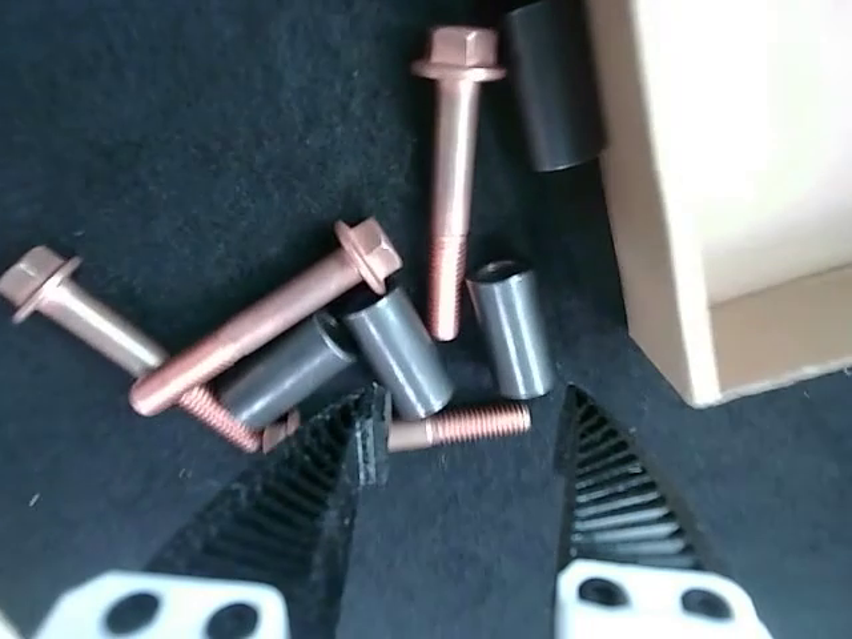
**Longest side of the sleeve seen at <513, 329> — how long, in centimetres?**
Around 4.0 cm, longest side.

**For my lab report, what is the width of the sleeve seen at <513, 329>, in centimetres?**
Just about 1.7 cm.

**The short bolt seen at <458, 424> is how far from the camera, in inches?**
Around 7.2 in.

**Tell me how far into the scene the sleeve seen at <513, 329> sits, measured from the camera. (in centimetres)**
The depth is 16.6 cm.

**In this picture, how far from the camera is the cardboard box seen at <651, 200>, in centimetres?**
The cardboard box seen at <651, 200> sits about 13.0 cm away.

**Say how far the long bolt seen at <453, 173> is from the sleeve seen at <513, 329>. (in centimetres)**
About 4.6 cm, straight-line.

